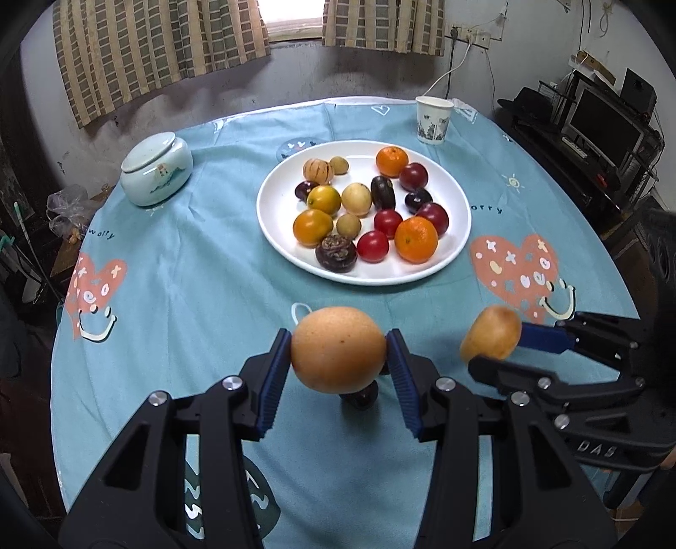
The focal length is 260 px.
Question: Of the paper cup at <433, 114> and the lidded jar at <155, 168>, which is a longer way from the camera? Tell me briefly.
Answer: the paper cup

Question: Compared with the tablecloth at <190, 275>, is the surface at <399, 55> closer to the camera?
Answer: no

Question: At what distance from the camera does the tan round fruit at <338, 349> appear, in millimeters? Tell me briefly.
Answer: Estimated at 105 millimeters.

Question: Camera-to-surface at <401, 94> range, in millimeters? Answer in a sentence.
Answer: That's 932 millimeters.

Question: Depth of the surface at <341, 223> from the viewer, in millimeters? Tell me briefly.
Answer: Looks like 269 millimeters.

